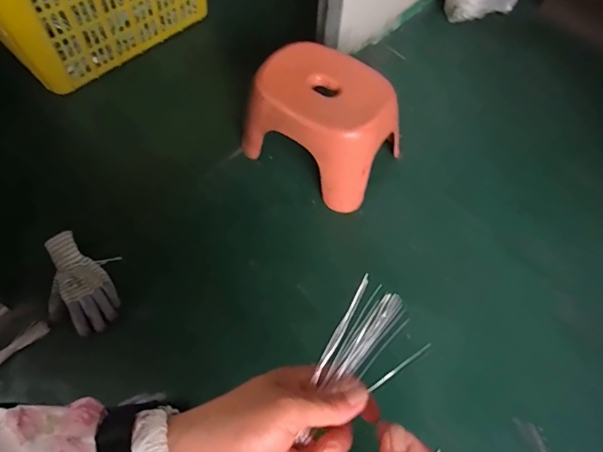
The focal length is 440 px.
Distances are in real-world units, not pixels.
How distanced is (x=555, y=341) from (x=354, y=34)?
0.77m

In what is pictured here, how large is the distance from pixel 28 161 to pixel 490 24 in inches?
50.30

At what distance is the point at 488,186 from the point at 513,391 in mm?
398

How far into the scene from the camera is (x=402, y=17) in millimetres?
1165

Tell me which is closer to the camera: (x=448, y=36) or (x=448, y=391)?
(x=448, y=391)

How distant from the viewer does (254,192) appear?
3.146ft

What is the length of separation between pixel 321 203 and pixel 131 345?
1.500 feet

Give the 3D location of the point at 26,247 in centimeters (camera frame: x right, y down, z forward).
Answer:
(-75.1, 5.9, 121.6)

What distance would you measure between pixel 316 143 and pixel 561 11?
34.37 inches

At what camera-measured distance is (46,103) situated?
1.08m

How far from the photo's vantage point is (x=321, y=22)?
952mm

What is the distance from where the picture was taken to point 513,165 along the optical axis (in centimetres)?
91.9

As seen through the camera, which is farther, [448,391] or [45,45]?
[45,45]

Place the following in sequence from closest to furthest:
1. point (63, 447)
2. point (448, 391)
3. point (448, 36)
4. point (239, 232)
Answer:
point (63, 447)
point (448, 391)
point (239, 232)
point (448, 36)

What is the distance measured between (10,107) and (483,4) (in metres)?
1.13

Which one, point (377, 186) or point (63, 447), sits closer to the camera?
point (63, 447)

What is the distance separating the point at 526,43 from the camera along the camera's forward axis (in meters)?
1.18

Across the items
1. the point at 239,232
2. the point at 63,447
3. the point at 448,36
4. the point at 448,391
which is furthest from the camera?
the point at 448,36

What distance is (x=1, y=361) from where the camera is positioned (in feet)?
2.47

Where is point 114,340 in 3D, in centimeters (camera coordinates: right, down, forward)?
(-33.1, 20.1, 78.5)

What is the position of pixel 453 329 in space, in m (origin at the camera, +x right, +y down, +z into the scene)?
(0.290, 0.199, 0.851)

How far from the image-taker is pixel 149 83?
1.17 metres

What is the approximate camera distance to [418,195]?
943 millimetres
